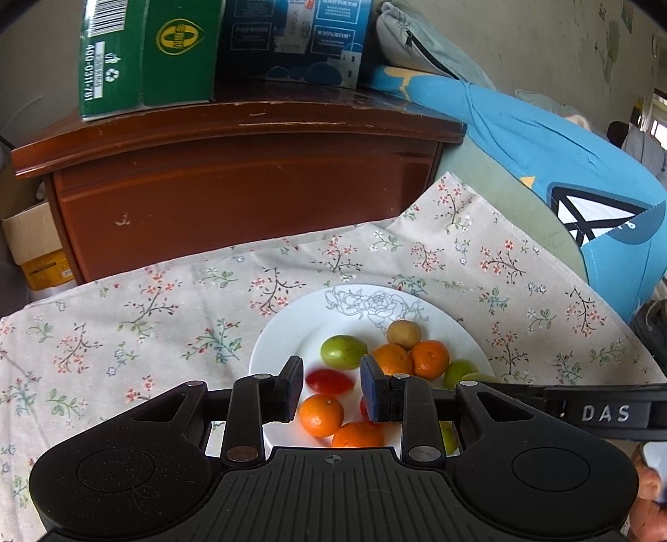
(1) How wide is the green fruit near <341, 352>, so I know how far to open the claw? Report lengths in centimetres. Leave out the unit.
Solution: 3.5
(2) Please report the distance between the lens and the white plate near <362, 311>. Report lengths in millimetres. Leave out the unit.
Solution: 283
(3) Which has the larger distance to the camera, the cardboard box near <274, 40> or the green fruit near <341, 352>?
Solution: cardboard box
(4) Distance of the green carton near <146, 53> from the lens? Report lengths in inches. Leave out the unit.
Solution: 5.7
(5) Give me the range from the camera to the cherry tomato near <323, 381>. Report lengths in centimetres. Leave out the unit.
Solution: 21.2
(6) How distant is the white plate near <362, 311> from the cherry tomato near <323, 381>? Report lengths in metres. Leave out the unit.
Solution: 0.090
